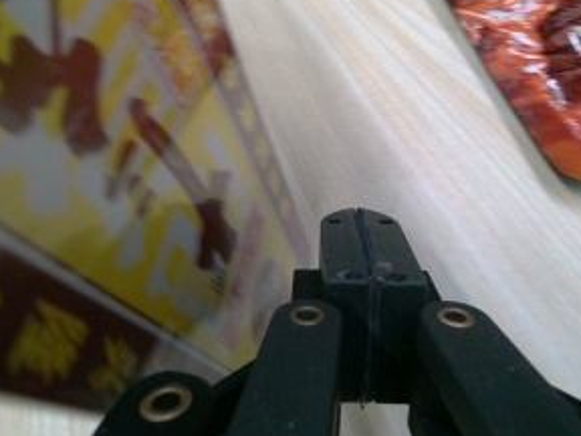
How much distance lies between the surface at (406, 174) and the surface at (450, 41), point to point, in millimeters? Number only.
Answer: 70
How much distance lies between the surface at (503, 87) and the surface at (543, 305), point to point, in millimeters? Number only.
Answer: 79
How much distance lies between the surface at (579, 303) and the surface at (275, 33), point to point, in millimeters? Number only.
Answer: 164
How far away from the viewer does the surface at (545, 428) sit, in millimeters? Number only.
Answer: 46
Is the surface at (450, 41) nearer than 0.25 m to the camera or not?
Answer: yes
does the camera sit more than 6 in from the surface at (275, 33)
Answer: yes
